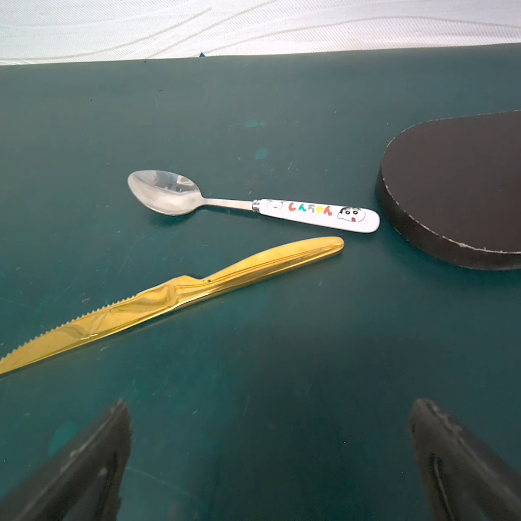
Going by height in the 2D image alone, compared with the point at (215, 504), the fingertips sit higher.
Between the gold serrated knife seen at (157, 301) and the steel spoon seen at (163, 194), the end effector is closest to the gold serrated knife.
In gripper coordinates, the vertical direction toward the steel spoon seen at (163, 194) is up.
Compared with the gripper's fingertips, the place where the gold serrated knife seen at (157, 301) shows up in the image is higher.
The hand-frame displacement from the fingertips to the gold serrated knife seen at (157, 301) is 6.7 cm left, 2.2 cm down and 9.6 cm forward.
